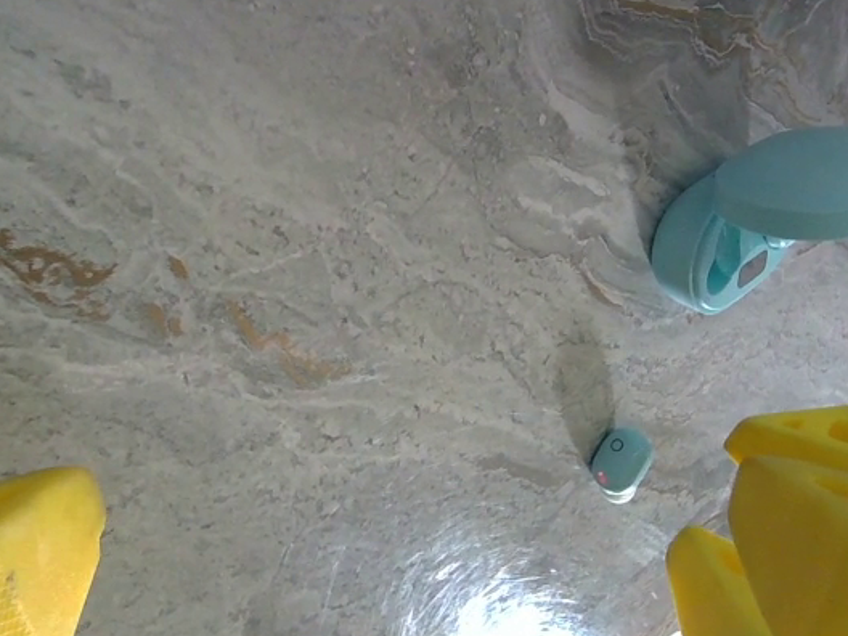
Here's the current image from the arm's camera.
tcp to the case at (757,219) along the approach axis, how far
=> 7 centimetres ahead.
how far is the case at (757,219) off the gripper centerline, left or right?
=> Something like 8 centimetres right.
